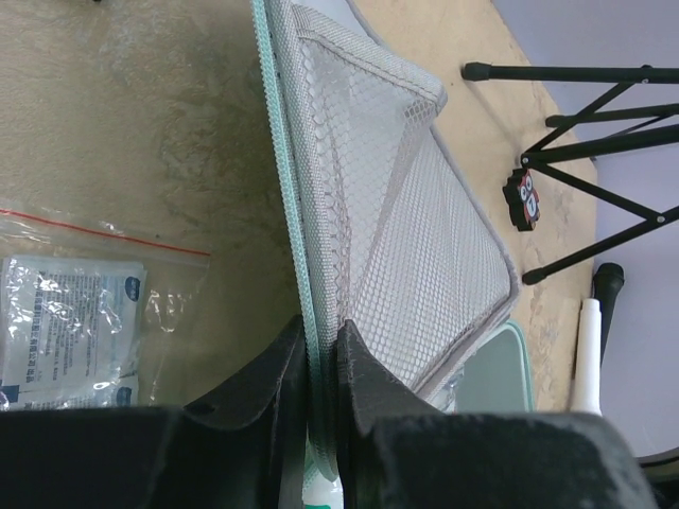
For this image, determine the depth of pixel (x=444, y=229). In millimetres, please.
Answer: 234 mm
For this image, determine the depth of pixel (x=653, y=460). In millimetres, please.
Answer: 303 mm
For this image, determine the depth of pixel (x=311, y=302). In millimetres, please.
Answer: 126 mm
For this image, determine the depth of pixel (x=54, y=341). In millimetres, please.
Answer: 162 mm
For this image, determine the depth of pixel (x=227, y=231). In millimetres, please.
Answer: 228 mm
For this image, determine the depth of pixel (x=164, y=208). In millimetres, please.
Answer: 204 mm
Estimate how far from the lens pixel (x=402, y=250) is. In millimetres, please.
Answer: 192 mm
